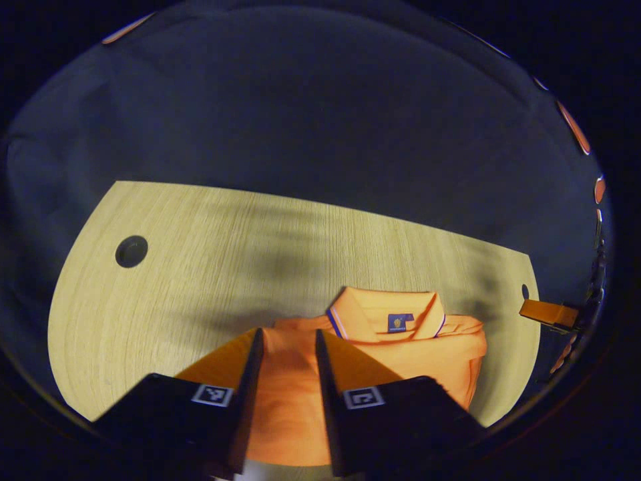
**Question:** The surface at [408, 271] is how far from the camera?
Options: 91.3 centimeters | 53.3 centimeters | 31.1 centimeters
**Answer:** 31.1 centimeters

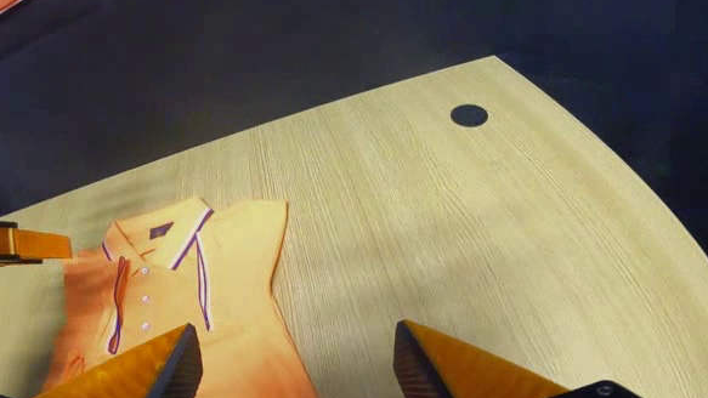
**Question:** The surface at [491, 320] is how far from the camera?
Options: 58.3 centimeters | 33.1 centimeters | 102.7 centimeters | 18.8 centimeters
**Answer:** 33.1 centimeters

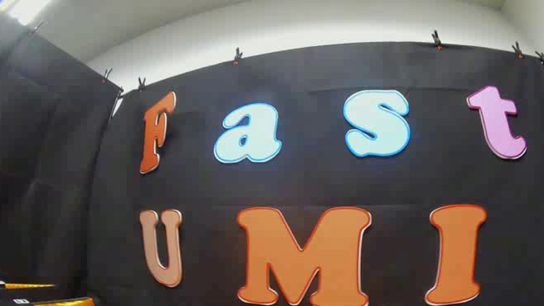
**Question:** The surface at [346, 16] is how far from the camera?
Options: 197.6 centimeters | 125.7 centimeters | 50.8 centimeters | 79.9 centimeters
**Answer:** 125.7 centimeters

